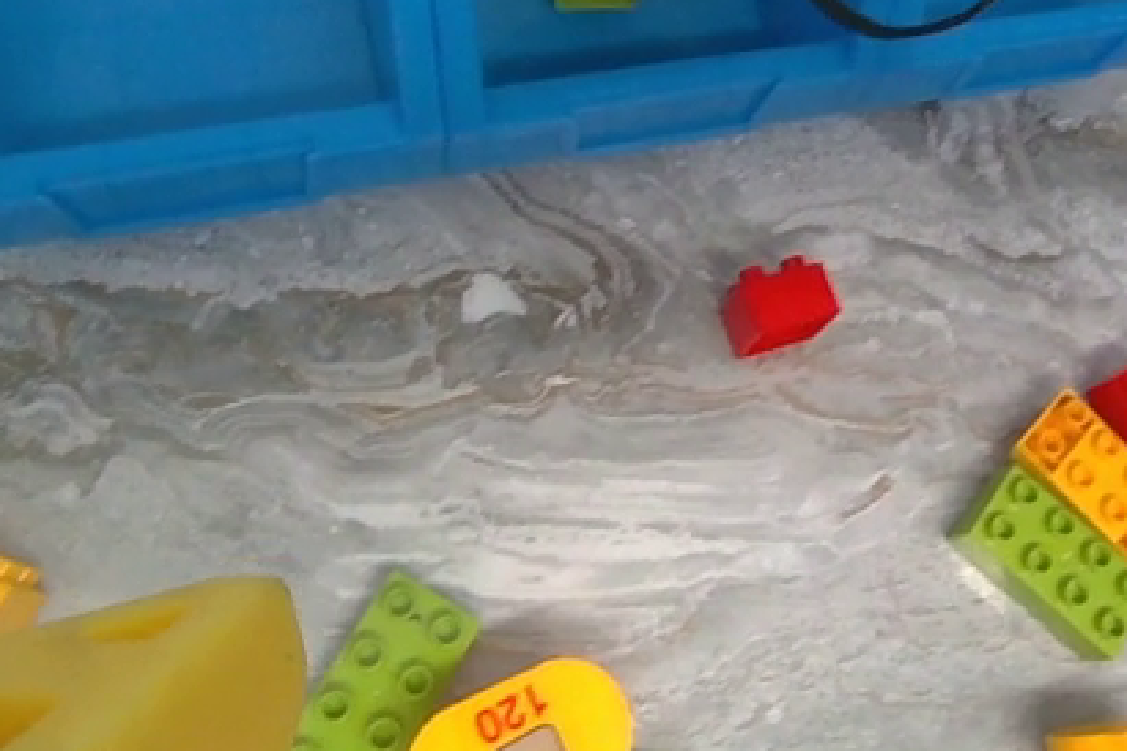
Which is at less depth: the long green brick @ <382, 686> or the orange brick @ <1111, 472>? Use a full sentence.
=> Between the long green brick @ <382, 686> and the orange brick @ <1111, 472>, the one that comes first in depth is the long green brick.
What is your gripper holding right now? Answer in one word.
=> Nothing
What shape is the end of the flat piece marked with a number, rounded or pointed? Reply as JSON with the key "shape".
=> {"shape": "rounded"}
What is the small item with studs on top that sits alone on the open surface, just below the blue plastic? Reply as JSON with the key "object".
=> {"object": "toy building brick"}
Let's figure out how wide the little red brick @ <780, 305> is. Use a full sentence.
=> The physical width of the little red brick @ <780, 305> comes out to 41 millimeters.
